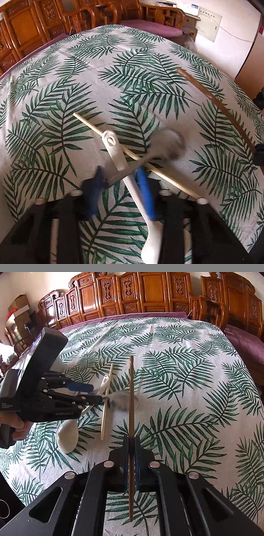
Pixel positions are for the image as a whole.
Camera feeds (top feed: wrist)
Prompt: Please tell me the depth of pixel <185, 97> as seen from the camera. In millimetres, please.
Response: 189 millimetres

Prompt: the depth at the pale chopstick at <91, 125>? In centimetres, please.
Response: 15.1 centimetres

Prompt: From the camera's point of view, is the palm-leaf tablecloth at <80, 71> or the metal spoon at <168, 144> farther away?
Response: The palm-leaf tablecloth

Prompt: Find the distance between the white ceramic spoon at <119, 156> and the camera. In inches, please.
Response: 5.1 inches

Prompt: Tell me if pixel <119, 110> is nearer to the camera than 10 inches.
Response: Yes

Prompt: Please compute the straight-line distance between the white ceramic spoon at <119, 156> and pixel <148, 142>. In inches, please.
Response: 1.6 inches

